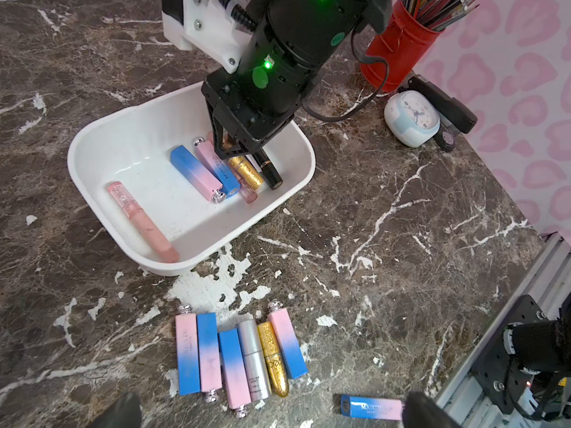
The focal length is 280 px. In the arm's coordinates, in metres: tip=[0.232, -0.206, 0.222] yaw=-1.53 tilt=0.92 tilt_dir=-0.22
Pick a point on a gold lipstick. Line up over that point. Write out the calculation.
Gold lipstick: pixel (277, 375)
Spot straight below the gripper: (206, 386)
Error right in the picture ≈ 0.073 m
Error up in the picture ≈ 0.008 m
Picture right, in the arm's axes = (cos(yaw), sin(yaw)) = (cos(-1.53), sin(-1.53)) = (0.041, -0.999)
Picture up, in the arm's axes = (-sin(yaw), cos(yaw)) = (0.999, 0.041)
Move = error right × picture right + error up × picture up = 0.073 × (0.041, -0.999) + 0.008 × (0.999, 0.041) = (0.011, -0.073) m
New position = tip + move = (0.232, -0.206) + (0.011, -0.073) = (0.243, -0.279) m
Length of the move = √(0.011² + (-0.073)²) = 0.074 m
Already lined up (within 0.02 m)? 0.074 ≥ 0.02, so no
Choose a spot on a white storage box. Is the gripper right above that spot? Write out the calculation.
White storage box: pixel (120, 149)
Spot straight below the gripper: (206, 386)
Error right in the picture ≈ -0.115 m
Error up in the picture ≈ 0.224 m
Picture right, in the arm's axes = (cos(yaw), sin(yaw)) = (cos(-1.53), sin(-1.53)) = (0.041, -0.999)
Picture up, in the arm's axes = (-sin(yaw), cos(yaw)) = (0.999, 0.041)
Move = error right × picture right + error up × picture up = -0.115 × (0.041, -0.999) + 0.224 × (0.999, 0.041) = (0.219, 0.124) m
New position = tip + move = (0.232, -0.206) + (0.219, 0.124) = (0.451, -0.082) m
Length of the move = √(0.219² + 0.124²) = 0.252 m
Lined up (within 0.02 m)? 0.252 ≥ 0.02, so no
